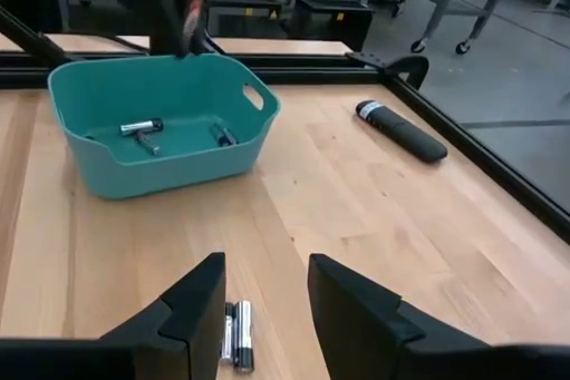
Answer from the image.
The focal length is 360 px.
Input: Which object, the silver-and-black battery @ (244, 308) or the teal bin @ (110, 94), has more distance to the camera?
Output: teal bin
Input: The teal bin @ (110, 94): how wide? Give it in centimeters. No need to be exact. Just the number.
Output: 20
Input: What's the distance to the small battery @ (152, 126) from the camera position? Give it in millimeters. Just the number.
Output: 424
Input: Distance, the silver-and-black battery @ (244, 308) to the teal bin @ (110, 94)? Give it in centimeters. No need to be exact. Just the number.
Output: 29
